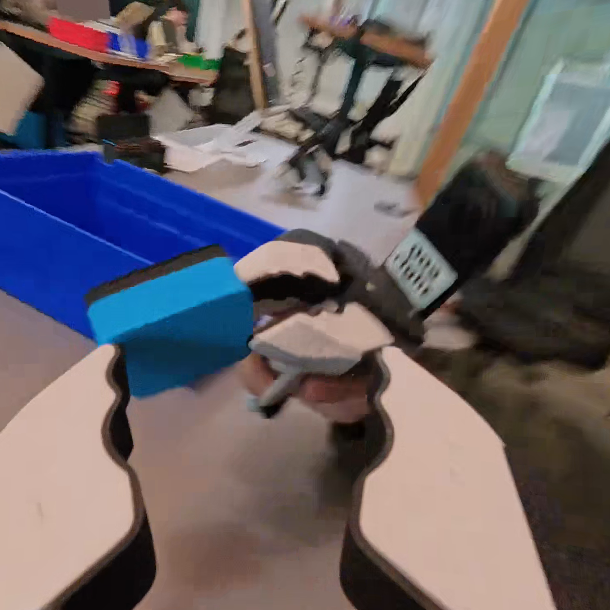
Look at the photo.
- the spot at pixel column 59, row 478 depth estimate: 7.2 centimeters.
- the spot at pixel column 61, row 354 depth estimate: 36.3 centimeters.
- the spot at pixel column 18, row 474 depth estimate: 7.2 centimeters.
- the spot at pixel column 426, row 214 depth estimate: 28.0 centimeters.
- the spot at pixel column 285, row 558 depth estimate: 25.9 centimeters.
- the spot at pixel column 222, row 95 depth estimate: 446.5 centimeters.
